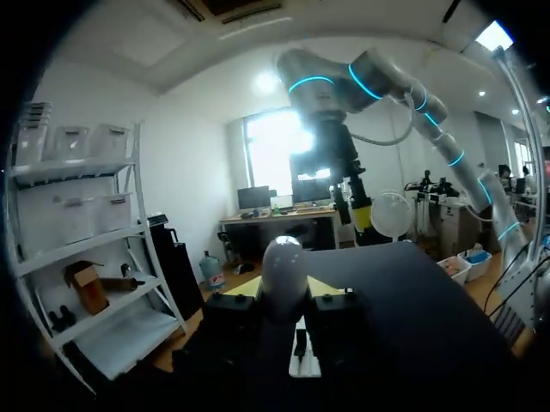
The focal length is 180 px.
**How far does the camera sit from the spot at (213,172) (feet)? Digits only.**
8.4

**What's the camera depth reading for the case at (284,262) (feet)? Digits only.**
0.3

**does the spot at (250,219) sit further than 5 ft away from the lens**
Yes.

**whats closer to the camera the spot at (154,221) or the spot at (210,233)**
spot at (154,221)

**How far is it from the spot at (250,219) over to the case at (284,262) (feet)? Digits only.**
7.6

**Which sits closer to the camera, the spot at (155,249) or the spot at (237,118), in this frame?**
spot at (155,249)

